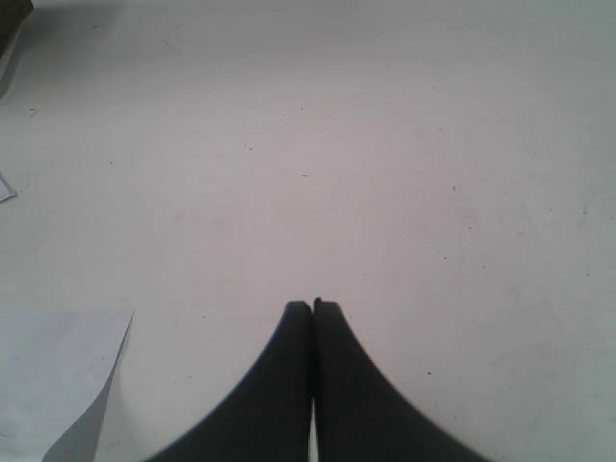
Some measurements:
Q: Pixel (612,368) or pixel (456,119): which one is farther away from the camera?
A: Pixel (456,119).
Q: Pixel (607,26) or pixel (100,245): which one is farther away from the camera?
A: Pixel (607,26).
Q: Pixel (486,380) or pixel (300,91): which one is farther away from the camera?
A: Pixel (300,91).
